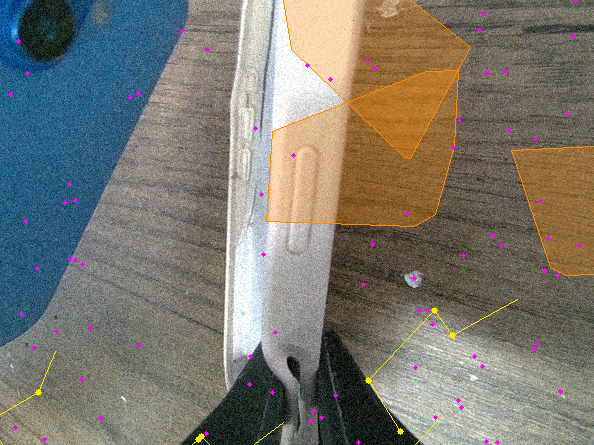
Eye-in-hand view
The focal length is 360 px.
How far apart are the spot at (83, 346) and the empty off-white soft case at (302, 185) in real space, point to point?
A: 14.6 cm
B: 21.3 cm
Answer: B
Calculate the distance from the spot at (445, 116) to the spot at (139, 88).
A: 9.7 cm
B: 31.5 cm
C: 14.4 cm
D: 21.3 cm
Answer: A
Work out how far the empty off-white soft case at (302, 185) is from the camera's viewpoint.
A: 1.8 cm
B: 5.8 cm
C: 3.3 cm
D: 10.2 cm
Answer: B
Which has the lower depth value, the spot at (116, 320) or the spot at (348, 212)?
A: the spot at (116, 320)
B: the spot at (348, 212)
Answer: B
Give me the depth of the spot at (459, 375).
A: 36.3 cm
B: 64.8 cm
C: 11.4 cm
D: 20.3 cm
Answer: C
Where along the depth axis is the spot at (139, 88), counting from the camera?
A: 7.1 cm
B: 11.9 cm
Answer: B
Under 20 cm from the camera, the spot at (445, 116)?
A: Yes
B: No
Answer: A
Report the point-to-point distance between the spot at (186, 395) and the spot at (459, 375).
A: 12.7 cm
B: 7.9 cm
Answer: A
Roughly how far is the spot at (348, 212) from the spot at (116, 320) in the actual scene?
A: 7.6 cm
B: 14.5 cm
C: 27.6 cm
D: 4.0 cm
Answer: B
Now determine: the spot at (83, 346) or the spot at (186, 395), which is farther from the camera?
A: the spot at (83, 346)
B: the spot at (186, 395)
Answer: A
